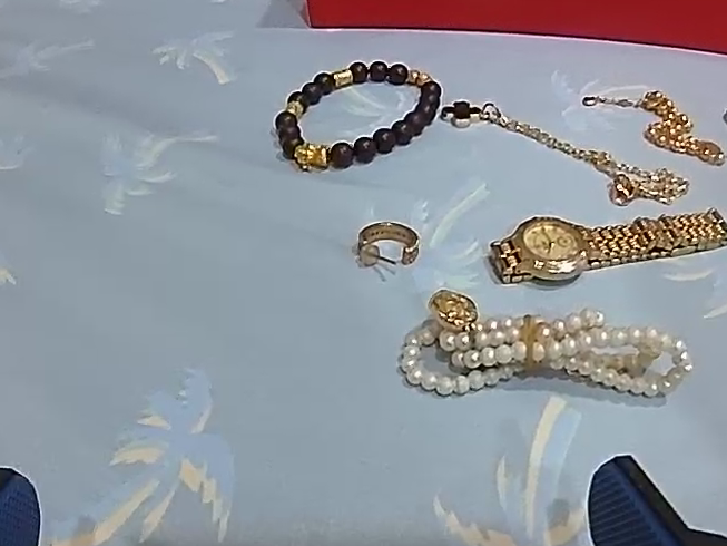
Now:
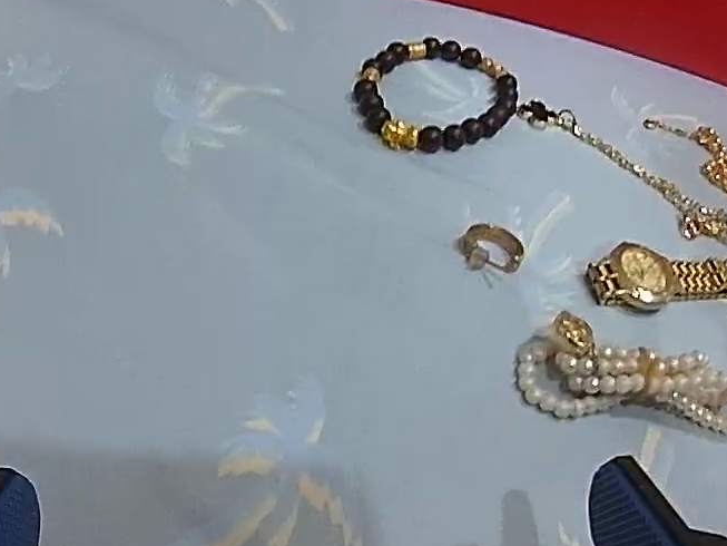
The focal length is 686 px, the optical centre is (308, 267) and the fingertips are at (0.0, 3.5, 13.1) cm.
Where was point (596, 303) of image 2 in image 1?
[499, 282]
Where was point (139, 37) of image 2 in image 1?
[97, 110]
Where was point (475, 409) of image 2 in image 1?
[358, 393]
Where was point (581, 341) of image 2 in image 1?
[459, 318]
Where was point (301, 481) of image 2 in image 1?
[182, 466]
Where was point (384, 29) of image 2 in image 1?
[317, 64]
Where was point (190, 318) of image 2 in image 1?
[109, 337]
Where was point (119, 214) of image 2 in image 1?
[62, 260]
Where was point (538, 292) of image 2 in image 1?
[436, 278]
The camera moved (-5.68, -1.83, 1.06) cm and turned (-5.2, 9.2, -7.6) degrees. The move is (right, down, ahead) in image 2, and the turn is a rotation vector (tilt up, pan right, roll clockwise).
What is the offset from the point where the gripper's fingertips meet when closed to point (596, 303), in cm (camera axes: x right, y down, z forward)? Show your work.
In image 1: (499, 282)
Lens distortion: large, but it has little effect on this depth
Corrected for the turn = (499, 282) rotated by (5.2, -9.2, 7.6) degrees = (385, 237)
Parallax in x = 385 - 596 = -211 px
Pixels from centre = 385 - 308 = 77 px
Depth = (focal length * move right - pixels from centre * move ahead) / parallax = (686 * (-5.68) - 77 * 1.06) / (-211) = (-3896.48 - 81.62) / (-211) = -3978.1 / (-211) = 18.9 cm
Right of the camera: about 8.5 cm
Down from the camera: about 1.1 cm
Offset = (right, down, depth) - fingertips = (8.5, 1.1, 18.9) - (0.0, 3.5, 13.1) = (8.5, -2.4, 5.8) cm
Is that point where the fingertips would close? no
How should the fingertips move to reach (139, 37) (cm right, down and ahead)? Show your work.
In image 1: (97, 110)
Lens distortion: large, but it has little effect on this depth
Corrected for the turn = (97, 110) rotated by (5.2, -9.2, 7.6) degrees = (-9, -7)
Parallax in x = -9 - 139 = -148 px
Pixels from centre = -9 - 308 = -317 px
Depth = (focal length * move right - pixels from centre * move ahead) / parallax = (686 * (-5.68) - (-317) * 1.06) / (-148) = (-3896.48 - (-336.02)) / (-148) = -3560.46 / (-148) = 24.1 cm
Right of the camera: about -6.3 cm
Down from the camera: about -8.6 cm
Offset = (right, down, depth) - fingertips = (-6.3, -8.6, 24.1) - (0.0, 3.5, 13.1) = (-6.3, -12.1, 11.0) cm
Is that point where the fingertips would close? no
